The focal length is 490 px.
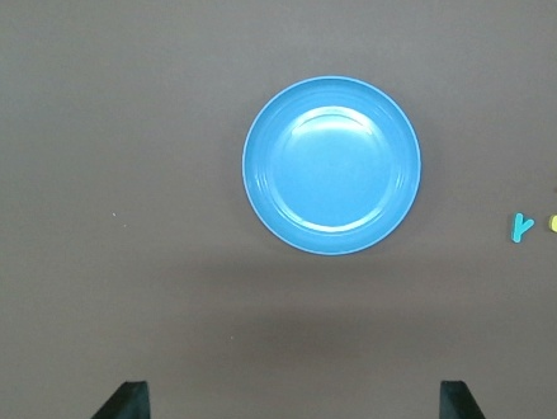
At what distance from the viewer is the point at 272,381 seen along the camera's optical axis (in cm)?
60.6

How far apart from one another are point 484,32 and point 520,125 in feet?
0.371

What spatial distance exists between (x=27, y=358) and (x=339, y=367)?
383 millimetres

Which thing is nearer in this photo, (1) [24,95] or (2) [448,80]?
(2) [448,80]

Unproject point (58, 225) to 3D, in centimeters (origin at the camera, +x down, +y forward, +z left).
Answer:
(1.9, 60.6, 25.7)

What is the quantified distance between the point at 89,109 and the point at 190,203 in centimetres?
15.7

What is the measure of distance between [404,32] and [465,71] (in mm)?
82

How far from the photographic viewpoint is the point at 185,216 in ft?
1.934

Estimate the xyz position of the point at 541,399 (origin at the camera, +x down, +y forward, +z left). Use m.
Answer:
(0.235, 0.576, -0.324)

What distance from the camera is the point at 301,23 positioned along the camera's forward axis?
0.548m

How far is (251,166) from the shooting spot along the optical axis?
0.555 metres

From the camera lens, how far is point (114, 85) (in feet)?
1.896

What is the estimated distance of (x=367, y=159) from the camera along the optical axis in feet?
1.810

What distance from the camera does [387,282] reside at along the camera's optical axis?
0.576 m

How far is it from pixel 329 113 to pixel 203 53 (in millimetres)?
157

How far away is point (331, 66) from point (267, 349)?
0.343 m

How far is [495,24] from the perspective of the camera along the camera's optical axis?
0.527m

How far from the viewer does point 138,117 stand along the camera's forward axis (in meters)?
0.580

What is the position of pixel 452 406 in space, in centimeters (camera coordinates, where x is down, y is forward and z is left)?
(5.4, 13.0, -4.7)

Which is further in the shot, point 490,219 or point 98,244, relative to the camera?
point 98,244
